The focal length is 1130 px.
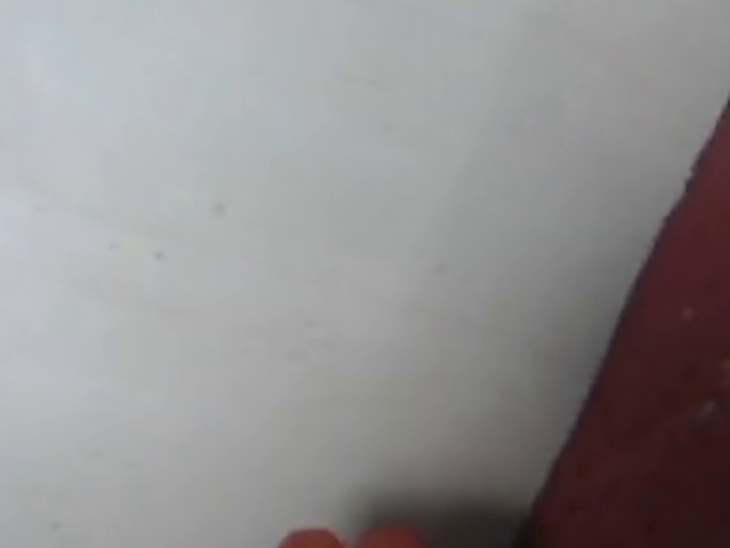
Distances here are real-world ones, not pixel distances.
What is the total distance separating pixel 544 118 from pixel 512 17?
0.040 ft

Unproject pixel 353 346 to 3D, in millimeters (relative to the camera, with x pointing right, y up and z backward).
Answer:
(-1, -9, -134)

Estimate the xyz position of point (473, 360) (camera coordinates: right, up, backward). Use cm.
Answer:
(1.3, -1.0, -13.5)

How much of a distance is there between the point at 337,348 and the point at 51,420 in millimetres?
35

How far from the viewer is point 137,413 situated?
0.435 ft

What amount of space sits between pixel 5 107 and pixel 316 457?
0.054 meters

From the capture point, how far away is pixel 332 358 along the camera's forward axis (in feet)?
0.439

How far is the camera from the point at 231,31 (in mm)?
130

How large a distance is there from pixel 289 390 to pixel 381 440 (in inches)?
0.50

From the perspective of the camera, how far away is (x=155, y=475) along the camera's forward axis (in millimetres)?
133

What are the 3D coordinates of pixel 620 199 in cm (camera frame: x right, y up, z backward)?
(3.0, 0.9, -13.5)

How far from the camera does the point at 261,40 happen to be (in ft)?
0.427

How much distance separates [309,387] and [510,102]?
0.134ft

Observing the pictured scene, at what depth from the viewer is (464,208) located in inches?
5.25

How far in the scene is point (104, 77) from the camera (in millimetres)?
129

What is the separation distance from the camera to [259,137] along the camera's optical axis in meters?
0.131

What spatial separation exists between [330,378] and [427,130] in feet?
0.103

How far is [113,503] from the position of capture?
0.133 metres
